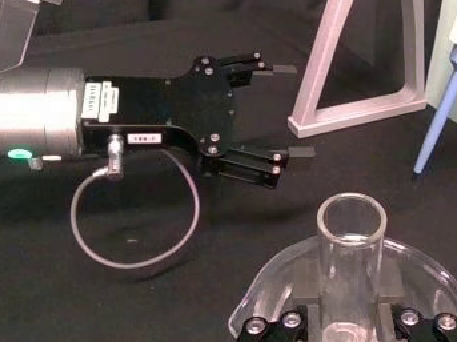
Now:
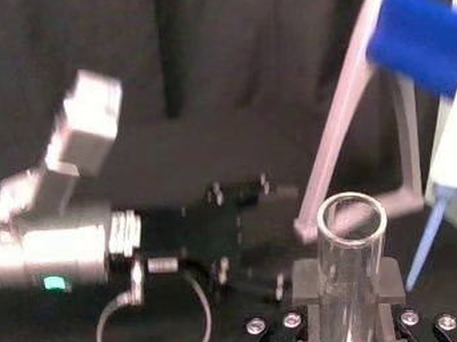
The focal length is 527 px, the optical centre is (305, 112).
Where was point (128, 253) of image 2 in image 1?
[104, 120]
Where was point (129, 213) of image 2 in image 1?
[106, 84]
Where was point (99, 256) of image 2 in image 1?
[70, 123]
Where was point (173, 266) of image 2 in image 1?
[156, 141]
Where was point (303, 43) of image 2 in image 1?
out of view
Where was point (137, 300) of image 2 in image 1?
[116, 170]
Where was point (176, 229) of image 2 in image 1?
[158, 100]
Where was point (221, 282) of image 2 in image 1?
[211, 156]
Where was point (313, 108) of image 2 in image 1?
[306, 14]
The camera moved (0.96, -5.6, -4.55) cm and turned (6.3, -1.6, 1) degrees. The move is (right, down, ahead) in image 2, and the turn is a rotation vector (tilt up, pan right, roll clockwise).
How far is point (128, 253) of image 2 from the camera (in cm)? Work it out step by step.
In image 1: (104, 120)
Lens distortion: small
Without the rotation = (104, 120) rotated by (-6.3, 1.6, -1) degrees = (120, 181)
Parallax in y = 181 − 253 = -72 px
Pixels from centre = 181 − 112 = 69 px
Depth = (focal length × move down − pixels from centre × move ahead) / parallax = (527 × (-5.6) − 69 × (-4.55)) / (-72) = (-2951.2 − (-313.95)) / (-72) = -2637.25 / (-72) = 36.6 cm
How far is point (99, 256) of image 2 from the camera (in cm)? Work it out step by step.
In image 1: (70, 123)
Lens distortion: small
Without the rotation = (70, 123) rotated by (-6.3, 1.6, -1) degrees = (86, 185)
Parallax in y = 185 − 256 = -71 px
Pixels from centre = 185 − 112 = 73 px
Depth = (focal length × move down − pixels from centre × move ahead) / parallax = (527 × (-5.6) − 73 × (-4.55)) / (-71) = (-2951.2 − (-332.15)) / (-71) = -2619.05 / (-71) = 36.9 cm
